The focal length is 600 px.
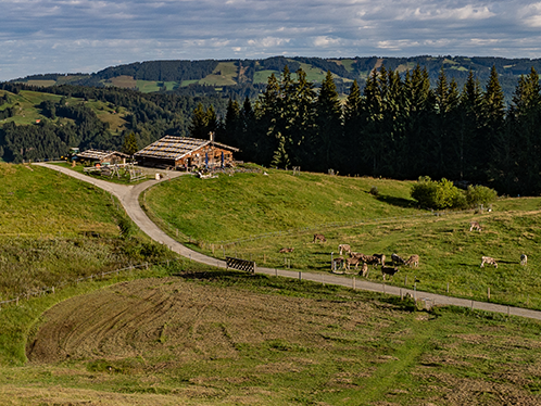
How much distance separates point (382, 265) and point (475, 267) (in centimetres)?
882

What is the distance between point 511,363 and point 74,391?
22.3 m

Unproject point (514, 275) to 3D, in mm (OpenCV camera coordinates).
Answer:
(20168, 6078, 53262)

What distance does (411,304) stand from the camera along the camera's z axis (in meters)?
44.8

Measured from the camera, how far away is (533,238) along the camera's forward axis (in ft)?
209

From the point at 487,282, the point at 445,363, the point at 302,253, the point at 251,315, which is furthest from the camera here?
the point at 302,253

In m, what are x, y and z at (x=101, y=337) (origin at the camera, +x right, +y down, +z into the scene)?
(-11.19, 8.89, 38.46)

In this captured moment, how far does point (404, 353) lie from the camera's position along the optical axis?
35273 millimetres

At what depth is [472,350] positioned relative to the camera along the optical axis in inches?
1401

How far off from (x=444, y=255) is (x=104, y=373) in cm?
3798

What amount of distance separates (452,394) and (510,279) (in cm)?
2580

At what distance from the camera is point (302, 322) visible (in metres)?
41.2

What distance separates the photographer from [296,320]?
41670mm

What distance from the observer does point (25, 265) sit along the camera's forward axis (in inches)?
2066

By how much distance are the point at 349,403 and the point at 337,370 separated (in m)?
4.44

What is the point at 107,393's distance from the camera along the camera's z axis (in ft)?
84.0

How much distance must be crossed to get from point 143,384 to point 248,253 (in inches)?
1392

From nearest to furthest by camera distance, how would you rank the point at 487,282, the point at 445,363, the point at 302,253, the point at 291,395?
the point at 291,395 → the point at 445,363 → the point at 487,282 → the point at 302,253

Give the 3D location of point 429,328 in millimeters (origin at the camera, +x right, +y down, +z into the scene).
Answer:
(10102, 8136, 40397)

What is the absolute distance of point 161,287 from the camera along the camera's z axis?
50.9m

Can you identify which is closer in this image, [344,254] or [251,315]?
[251,315]

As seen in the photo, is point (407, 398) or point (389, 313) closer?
point (407, 398)

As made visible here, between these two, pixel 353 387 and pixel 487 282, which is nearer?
pixel 353 387
